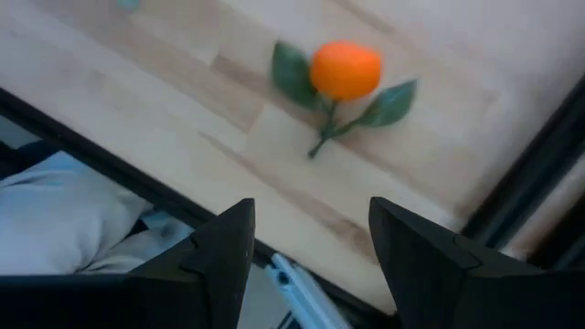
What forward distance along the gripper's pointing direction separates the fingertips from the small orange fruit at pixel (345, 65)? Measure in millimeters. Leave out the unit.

81

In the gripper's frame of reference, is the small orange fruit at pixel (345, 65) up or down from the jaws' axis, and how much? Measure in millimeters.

48 up

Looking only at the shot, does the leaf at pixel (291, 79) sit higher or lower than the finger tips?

higher

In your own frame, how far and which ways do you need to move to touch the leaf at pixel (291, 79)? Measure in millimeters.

10 left, 37 up, 120 forward

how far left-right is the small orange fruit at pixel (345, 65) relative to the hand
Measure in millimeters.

21 right

